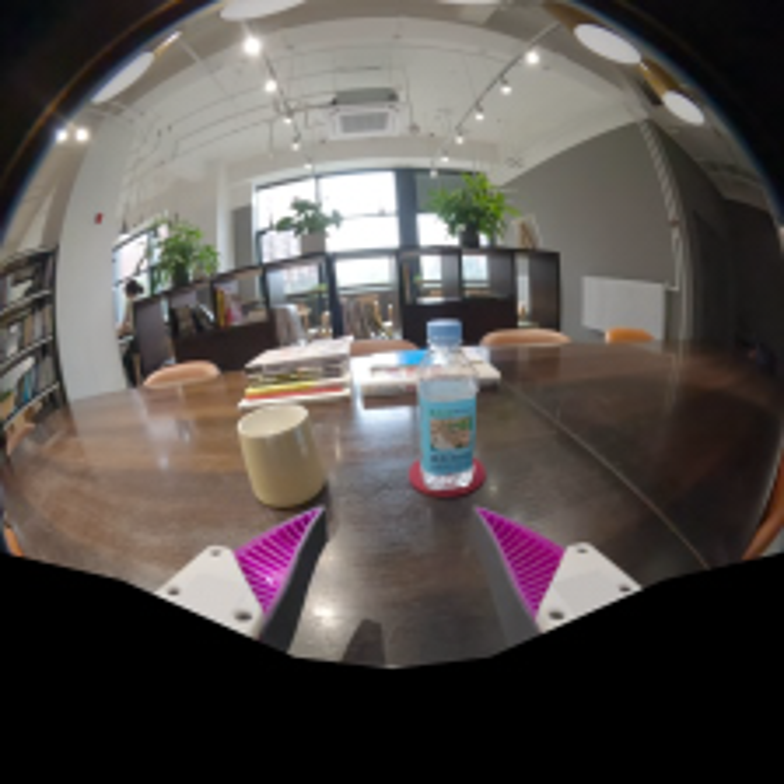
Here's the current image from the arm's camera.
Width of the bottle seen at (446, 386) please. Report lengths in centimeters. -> I'd estimate 5.1 centimeters.
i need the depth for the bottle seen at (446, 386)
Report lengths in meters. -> 0.282 meters or so.
